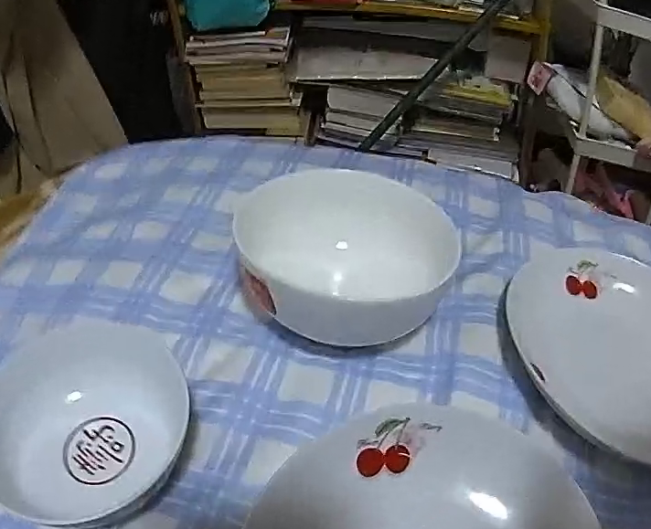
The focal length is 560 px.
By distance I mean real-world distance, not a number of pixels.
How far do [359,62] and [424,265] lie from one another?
0.798 metres

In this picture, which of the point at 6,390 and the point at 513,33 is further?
the point at 513,33

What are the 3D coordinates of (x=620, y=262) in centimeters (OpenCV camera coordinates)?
(23.0, -1.4, 39.4)

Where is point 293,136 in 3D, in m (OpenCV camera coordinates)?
(-0.053, -0.259, 1.127)

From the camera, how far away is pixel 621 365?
0.345m

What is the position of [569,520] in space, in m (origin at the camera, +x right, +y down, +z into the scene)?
(0.130, 0.115, 0.244)

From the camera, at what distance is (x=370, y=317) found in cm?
29.6

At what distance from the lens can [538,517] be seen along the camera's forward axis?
0.256 m

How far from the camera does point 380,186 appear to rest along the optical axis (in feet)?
1.260

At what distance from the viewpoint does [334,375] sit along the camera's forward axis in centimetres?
32.3

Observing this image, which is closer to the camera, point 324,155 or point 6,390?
point 6,390

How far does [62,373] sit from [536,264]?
32.2 centimetres

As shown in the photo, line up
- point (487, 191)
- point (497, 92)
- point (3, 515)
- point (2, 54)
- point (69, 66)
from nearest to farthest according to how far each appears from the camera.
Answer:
point (3, 515)
point (487, 191)
point (2, 54)
point (69, 66)
point (497, 92)

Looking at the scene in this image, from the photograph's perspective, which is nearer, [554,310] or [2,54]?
[554,310]

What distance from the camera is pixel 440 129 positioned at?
1.120 m

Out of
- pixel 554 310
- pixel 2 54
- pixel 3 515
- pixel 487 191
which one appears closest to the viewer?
pixel 3 515

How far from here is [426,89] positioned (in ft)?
3.186

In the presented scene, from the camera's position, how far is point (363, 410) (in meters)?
0.305

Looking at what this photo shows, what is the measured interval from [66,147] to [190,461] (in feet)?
3.139

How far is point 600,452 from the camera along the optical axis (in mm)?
295

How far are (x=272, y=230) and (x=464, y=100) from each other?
0.815 meters

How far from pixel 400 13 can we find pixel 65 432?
930 millimetres

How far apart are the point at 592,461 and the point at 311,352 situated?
7.24 inches
